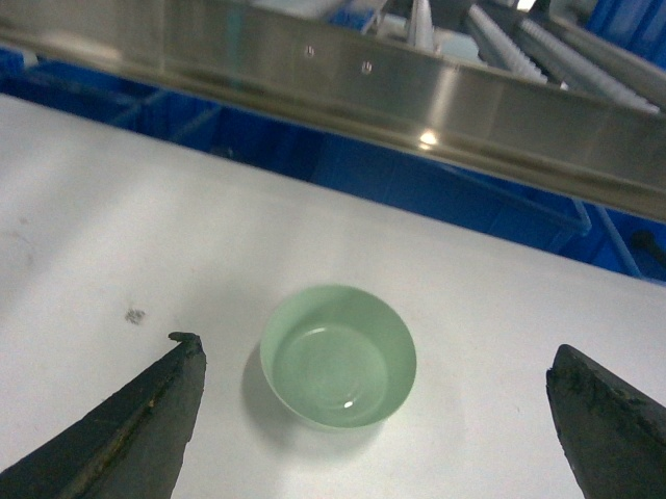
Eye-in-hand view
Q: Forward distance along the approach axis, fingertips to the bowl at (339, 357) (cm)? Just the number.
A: 18.9
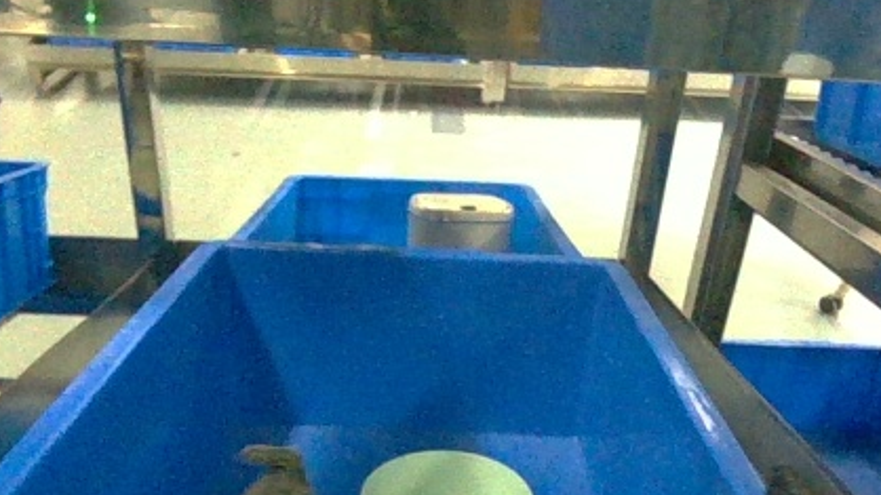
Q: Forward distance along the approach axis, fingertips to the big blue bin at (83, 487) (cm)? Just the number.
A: 23.4
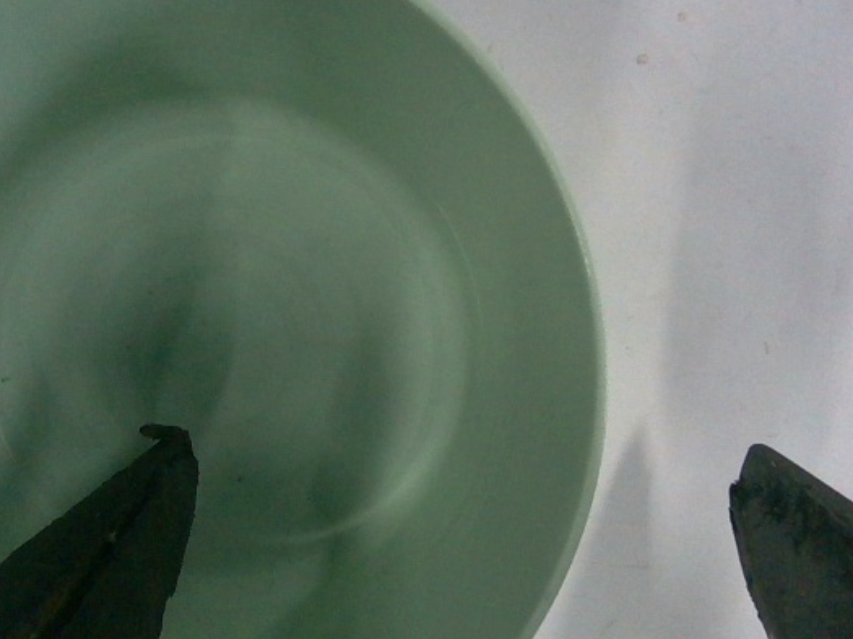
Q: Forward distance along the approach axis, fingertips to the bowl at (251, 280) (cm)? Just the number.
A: 3.2
